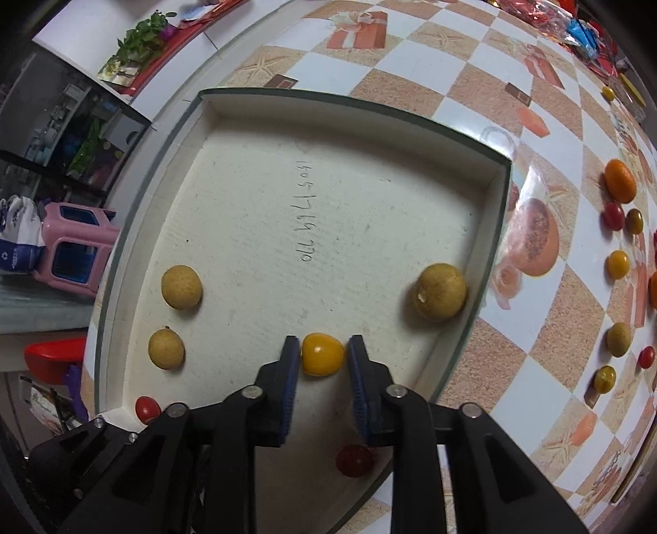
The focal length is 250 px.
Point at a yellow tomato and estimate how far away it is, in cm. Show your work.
Location: (322, 353)
Opposite edges: (323, 333), (323, 376)
Size in the image = 376 − 333 = 43 px
Physical size ≈ 2.1 cm
Distance = focal length × physical size ÷ size in the image = 250 × 2.1 ÷ 43 = 12.2 cm
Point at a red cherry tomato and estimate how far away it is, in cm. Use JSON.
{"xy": [147, 408], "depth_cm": 13.8}
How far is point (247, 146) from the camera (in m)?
0.151
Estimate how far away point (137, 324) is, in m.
0.162
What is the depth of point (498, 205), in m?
0.096
